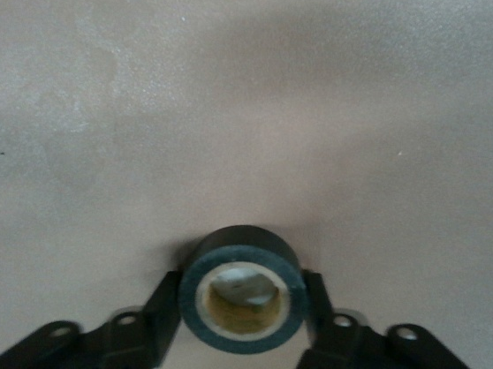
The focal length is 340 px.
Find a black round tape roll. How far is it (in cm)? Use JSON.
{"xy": [242, 294], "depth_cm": 15.8}
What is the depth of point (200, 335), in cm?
14.2
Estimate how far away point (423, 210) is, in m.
0.15
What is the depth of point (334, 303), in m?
0.16
